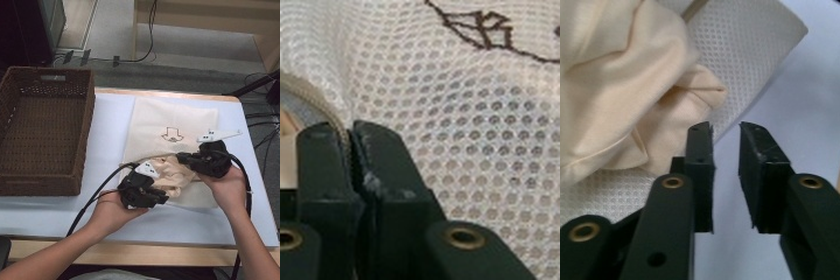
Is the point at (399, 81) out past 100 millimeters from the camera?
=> yes
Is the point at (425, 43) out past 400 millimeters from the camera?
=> no
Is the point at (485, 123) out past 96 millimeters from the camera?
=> yes
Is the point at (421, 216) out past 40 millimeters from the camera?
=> yes
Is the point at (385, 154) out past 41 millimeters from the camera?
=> yes
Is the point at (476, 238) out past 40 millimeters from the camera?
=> yes
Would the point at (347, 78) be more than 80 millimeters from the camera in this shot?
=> yes
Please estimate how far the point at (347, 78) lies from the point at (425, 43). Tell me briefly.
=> roughly 35 millimeters
